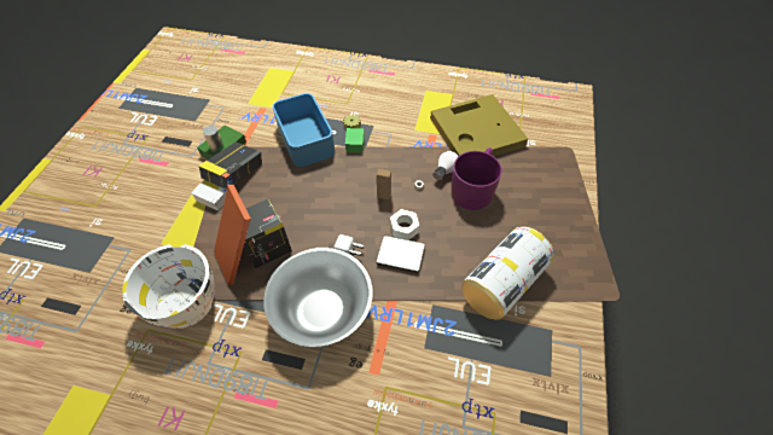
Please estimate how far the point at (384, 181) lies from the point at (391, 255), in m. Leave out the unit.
0.115
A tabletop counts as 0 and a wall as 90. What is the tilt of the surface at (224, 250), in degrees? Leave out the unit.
64
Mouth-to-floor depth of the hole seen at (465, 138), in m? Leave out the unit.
0.009
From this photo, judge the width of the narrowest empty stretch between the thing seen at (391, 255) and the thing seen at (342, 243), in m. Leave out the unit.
0.024
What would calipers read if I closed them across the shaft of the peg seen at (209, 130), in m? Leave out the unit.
0.023
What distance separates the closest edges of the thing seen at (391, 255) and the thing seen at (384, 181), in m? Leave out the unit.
0.074
